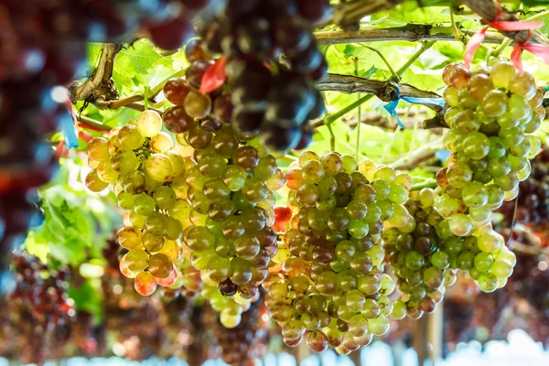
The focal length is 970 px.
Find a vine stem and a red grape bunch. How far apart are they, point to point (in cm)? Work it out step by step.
Vine stem: pixel (370, 96), depth ≈ 90.2 cm
Red grape bunch: pixel (338, 252), depth ≈ 84.4 cm
Offset across the image ≈ 14.5 cm
Depth offset = 90.2 - 84.4 = 5.8 cm
Distance = √(offset across the image² + depth offset²) = √(14.5² + 5.8²) = 15.6 cm
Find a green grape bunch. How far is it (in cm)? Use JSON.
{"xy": [486, 159], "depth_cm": 81.3}
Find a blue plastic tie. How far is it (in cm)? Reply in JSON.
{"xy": [410, 100], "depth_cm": 89.6}
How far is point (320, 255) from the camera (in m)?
0.844
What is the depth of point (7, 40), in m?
0.523
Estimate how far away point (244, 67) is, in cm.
59.5
